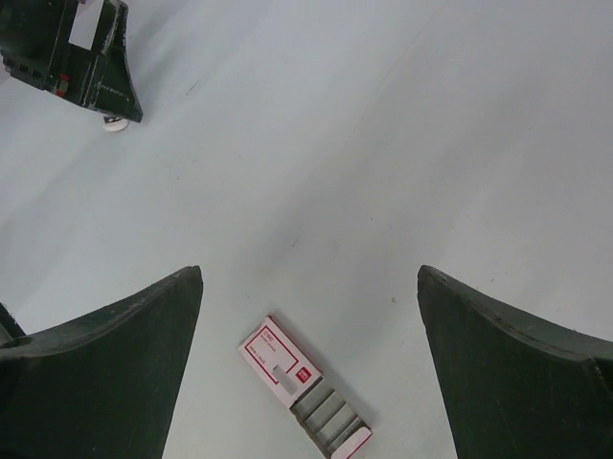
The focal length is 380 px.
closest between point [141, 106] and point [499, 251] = point [499, 251]
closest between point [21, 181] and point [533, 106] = point [533, 106]
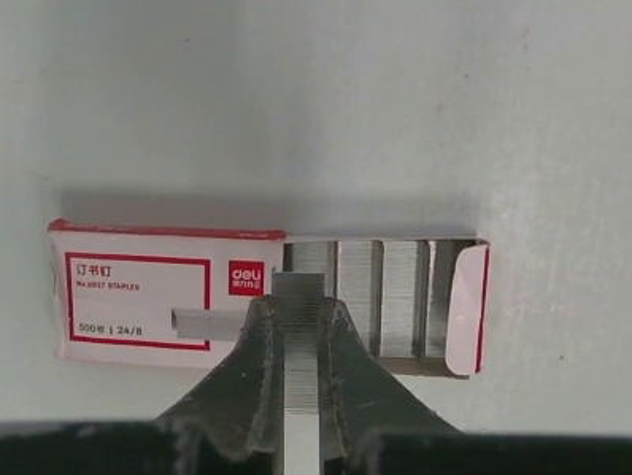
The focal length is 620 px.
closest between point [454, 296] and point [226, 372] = point [226, 372]
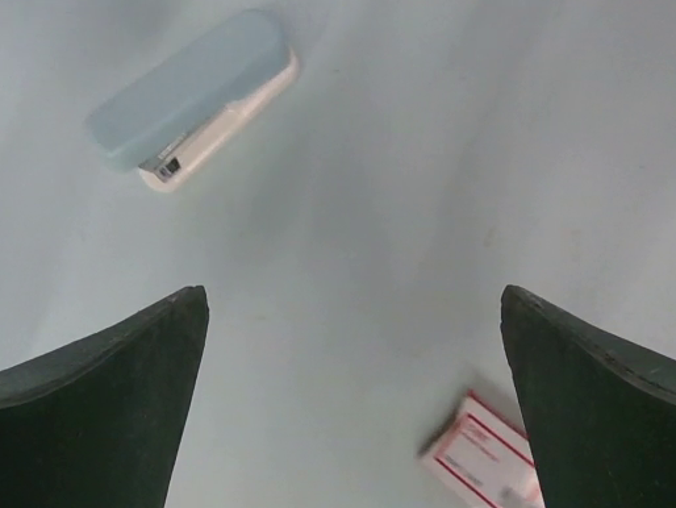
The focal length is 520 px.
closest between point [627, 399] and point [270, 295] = point [627, 399]
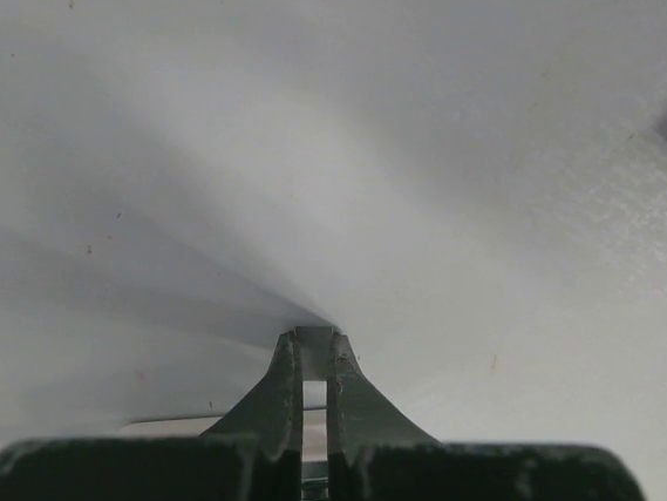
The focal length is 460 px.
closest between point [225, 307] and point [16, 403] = point [225, 307]
